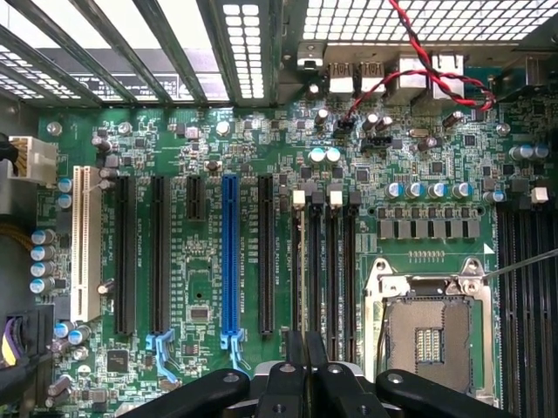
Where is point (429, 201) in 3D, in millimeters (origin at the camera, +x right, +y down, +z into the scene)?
(91, -7, 207)

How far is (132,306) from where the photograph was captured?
0.198 m

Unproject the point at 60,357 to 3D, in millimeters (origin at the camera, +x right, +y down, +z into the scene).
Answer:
(-127, 84, 198)

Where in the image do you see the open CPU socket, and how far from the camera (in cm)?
[427,326], 20.2 cm

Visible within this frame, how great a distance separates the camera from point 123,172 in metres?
0.204

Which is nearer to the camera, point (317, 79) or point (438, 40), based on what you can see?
point (438, 40)

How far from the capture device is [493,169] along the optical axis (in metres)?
0.209

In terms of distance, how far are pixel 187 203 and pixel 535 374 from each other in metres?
0.229

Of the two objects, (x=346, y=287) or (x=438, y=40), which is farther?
(x=346, y=287)

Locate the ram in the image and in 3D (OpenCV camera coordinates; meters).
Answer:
(302, 272), at (0.014, 0.034, 0.199)

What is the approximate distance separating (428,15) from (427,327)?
16.6cm

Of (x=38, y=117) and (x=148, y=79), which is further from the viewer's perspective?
(x=38, y=117)

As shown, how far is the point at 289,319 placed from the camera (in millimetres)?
202

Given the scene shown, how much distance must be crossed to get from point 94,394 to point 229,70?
0.195 meters

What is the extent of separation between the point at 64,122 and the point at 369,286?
0.207 meters

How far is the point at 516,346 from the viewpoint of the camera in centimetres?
20.3

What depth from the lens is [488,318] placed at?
20.4 cm

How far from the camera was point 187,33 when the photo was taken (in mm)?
132

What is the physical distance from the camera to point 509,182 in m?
0.208
